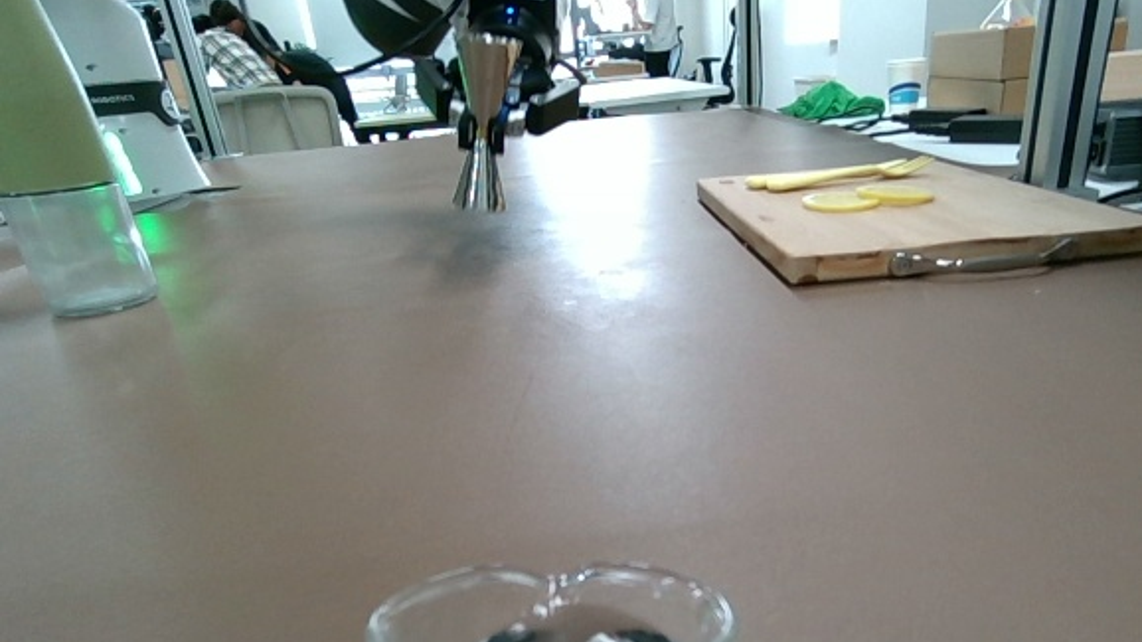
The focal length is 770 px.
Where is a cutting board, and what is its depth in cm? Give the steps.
Pixel: (980, 214)
Opposite edges: (733, 232), (1103, 205)
Apparent span = √((1103 − 733)² + (232 − 205)²) = 371 px
True span ≈ 25.3 cm
Distance from the camera = focal length × true span / apparent span = 770 × 25.3 / 371 = 52.5 cm
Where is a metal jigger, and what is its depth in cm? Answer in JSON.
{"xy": [489, 56], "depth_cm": 54.9}
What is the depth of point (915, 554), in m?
0.215
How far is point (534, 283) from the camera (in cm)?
50.8
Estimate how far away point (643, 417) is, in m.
0.310
